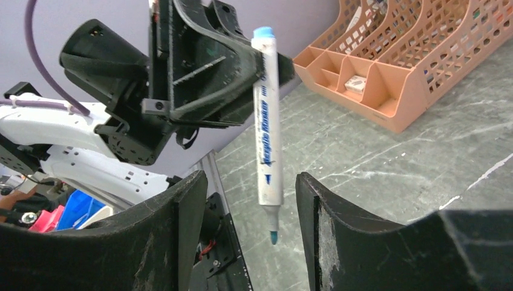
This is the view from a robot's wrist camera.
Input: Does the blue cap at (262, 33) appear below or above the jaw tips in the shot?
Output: Above
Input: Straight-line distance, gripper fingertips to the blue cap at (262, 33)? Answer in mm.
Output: 78
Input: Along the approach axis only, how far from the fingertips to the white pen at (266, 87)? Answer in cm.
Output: 2.5
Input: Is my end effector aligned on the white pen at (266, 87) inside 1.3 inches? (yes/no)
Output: No
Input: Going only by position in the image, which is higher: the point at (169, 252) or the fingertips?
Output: The fingertips
